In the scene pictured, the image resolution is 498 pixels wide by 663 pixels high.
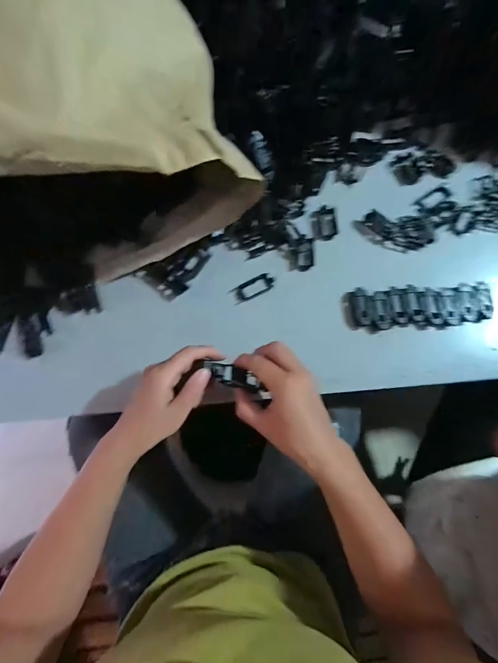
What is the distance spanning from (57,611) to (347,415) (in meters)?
0.410

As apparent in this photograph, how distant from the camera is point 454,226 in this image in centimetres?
43.7

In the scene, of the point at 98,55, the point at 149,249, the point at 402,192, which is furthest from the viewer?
the point at 402,192

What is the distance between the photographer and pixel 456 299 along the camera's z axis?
1.334ft

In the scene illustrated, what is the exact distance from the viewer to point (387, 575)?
28.5cm

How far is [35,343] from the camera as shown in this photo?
15.57 inches

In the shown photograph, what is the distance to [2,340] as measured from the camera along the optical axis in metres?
0.413

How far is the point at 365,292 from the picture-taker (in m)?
0.410

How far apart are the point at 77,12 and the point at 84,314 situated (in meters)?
0.293

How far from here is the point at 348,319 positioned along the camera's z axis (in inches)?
16.23

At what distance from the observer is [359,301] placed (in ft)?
1.345

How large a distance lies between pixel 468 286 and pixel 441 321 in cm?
6.4

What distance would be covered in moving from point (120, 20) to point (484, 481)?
0.609m

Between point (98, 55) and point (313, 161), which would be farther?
point (313, 161)

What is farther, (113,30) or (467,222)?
(467,222)

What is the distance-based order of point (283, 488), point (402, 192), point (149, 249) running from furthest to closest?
point (283, 488), point (402, 192), point (149, 249)

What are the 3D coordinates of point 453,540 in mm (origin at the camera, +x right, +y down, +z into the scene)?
(266, 272, 414)

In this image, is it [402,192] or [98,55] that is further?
[402,192]

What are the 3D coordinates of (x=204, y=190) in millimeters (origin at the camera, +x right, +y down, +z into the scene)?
(-54, -172, 389)

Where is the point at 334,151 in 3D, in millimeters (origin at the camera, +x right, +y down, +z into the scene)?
(121, -254, 450)

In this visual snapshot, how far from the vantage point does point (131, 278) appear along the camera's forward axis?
1.386ft

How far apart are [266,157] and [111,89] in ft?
0.698

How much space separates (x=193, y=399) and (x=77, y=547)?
173mm
